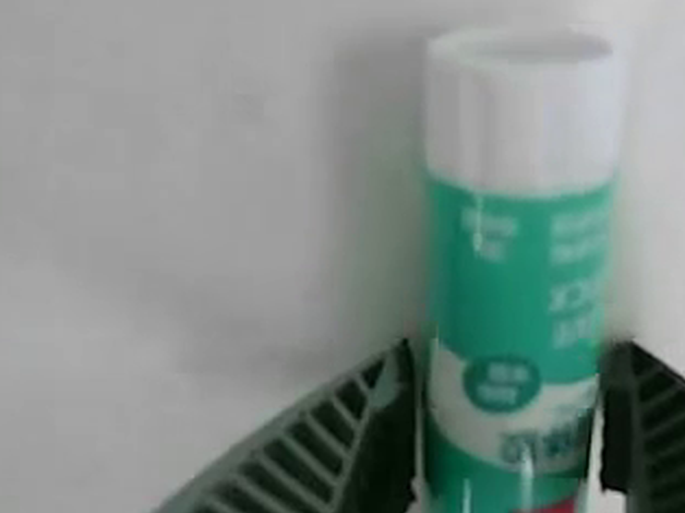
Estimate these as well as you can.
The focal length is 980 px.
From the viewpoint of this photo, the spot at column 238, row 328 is 5.4 in away.
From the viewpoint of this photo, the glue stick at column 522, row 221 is 4.3 in away.
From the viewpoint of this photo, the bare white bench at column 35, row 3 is 4.9 in away.
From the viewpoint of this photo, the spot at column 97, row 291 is 5.4 in away.
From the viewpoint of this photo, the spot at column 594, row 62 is 4.1 in away.
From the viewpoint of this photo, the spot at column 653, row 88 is 4.8 in away.
